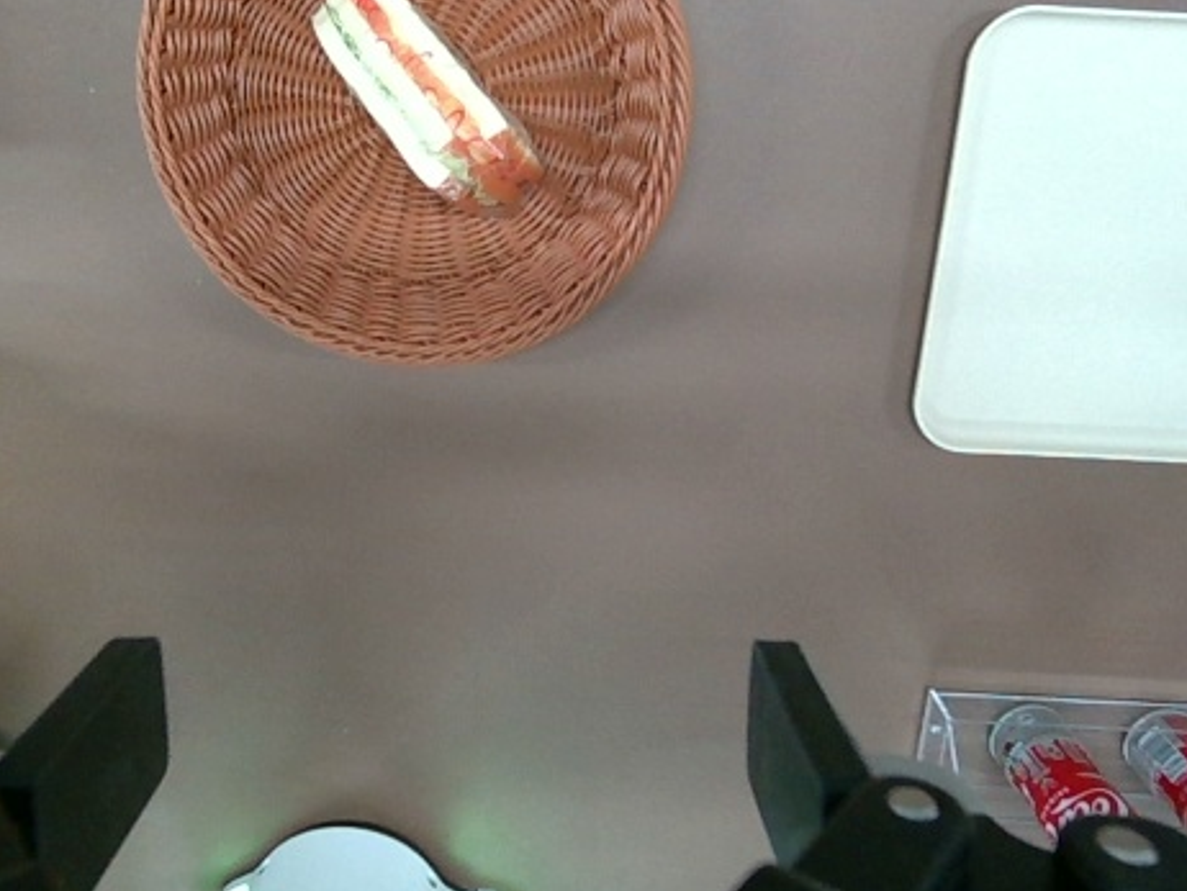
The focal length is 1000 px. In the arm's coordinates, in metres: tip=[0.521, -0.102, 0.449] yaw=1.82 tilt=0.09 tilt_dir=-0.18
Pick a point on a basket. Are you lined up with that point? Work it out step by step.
Basket: at (250, 232)
Where the gripper would land: (542, 242)
Offset right in the image ≈ -0.166 m
Offset up in the image ≈ 0.009 m
Image right, in the arm's axes = (cos(yaw), sin(yaw)) = (cos(1.82), sin(1.82)) = (-0.247, 0.969)
Image up, in the arm's axes = (-sin(yaw), cos(yaw)) = (-0.969, -0.247)
Move = offset right * image right + offset up * image up = -0.166 * (-0.247, 0.969) + 0.009 * (-0.969, -0.247) = (0.032, -0.163) m
Goal = tip + move = (0.521, -0.102) + (0.032, -0.163) = (0.553, -0.265) m
Distance to move = sqrt(0.032^2 + (-0.163)^2) = 0.166 m
Lined up (within 0.02 m)? 0.166 >= 0.02, so no
